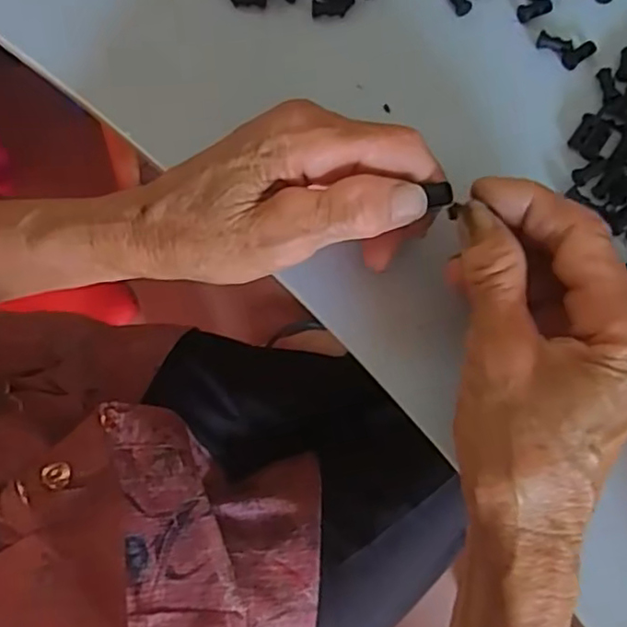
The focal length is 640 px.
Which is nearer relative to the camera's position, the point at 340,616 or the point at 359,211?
the point at 359,211

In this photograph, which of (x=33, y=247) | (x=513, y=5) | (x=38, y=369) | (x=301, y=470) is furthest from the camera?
(x=301, y=470)

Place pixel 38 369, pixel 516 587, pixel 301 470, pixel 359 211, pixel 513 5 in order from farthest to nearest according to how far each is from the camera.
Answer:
pixel 301 470 > pixel 38 369 > pixel 513 5 > pixel 359 211 > pixel 516 587

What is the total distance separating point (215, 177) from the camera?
0.741 ft

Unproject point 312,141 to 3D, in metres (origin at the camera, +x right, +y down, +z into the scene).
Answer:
(0.000, -0.061, 0.221)

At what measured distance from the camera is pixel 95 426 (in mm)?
347

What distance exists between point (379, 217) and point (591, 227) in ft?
0.237

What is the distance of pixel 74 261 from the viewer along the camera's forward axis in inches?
10.46

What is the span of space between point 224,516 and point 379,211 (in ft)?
0.860

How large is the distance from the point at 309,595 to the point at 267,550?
3.7 centimetres

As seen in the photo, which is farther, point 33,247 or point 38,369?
point 38,369

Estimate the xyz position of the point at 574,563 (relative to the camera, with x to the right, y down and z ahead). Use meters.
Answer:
(0.082, 0.078, 0.199)

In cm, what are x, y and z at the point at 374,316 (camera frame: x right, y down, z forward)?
(2.6, 0.1, 27.2)

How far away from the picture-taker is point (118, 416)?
39.0 centimetres

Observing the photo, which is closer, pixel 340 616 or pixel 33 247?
pixel 33 247

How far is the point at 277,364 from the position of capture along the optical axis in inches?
19.27

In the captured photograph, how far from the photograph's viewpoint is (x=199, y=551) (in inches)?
14.92

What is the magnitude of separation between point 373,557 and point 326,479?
0.058 meters

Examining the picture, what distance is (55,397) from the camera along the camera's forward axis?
0.380 meters

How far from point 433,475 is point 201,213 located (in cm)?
26.4

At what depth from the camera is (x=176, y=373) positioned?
1.434 feet

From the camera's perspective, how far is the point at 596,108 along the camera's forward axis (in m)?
0.283

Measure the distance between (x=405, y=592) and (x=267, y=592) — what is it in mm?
106
